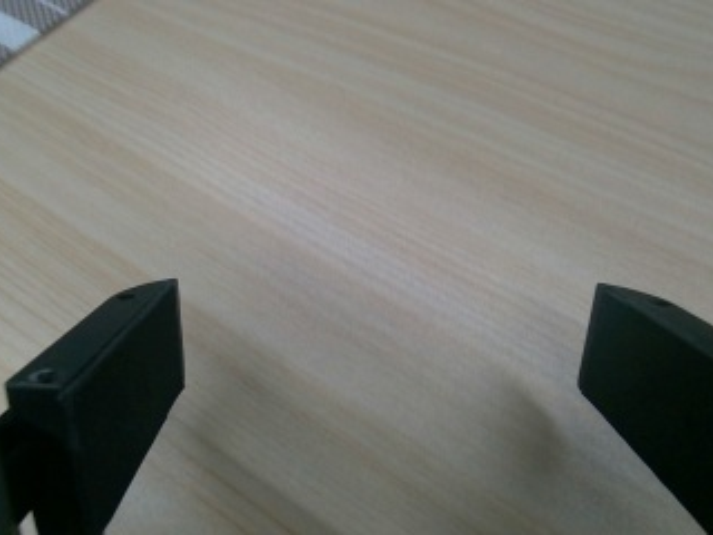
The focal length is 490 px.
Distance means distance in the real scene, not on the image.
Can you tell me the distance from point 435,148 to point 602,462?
92 millimetres

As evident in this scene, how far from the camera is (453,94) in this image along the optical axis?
0.16 meters

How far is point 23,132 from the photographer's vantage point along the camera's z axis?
0.14 meters

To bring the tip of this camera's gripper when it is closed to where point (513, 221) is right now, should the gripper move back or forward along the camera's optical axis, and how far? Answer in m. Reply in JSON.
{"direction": "forward", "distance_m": 0.022}

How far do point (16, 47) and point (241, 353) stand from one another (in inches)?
5.35

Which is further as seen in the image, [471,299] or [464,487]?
[471,299]

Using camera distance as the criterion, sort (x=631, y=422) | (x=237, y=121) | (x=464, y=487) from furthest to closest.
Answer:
(x=237, y=121) → (x=464, y=487) → (x=631, y=422)

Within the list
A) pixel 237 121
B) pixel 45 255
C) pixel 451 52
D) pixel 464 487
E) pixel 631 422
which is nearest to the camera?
pixel 631 422

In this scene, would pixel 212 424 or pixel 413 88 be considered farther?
pixel 413 88

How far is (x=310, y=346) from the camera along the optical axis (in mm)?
114

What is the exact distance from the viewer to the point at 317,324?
0.12 m

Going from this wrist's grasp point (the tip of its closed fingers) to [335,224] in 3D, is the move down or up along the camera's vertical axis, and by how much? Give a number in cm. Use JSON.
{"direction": "up", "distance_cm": 1.8}

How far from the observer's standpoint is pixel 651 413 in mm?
75

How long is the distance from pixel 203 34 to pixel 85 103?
47 millimetres

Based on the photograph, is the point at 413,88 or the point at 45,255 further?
the point at 413,88

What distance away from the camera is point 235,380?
0.359 feet

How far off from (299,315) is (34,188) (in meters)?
0.09

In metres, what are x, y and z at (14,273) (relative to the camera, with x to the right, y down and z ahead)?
(-0.087, 0.001, 0.118)

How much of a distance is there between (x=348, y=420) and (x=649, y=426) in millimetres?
56

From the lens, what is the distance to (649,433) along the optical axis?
0.08 meters

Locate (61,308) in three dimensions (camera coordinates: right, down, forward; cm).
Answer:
(-7.2, 1.0, 11.4)

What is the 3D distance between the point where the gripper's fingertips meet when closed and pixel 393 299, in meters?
0.01

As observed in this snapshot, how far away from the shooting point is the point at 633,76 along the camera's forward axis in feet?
0.55

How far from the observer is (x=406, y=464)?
103 mm

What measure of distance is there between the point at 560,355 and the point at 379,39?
12.0cm

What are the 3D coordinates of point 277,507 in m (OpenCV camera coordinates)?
(-0.016, 0.049, 0.097)

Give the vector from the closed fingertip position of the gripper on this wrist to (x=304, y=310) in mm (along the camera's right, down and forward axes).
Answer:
(-16, 4, 6)
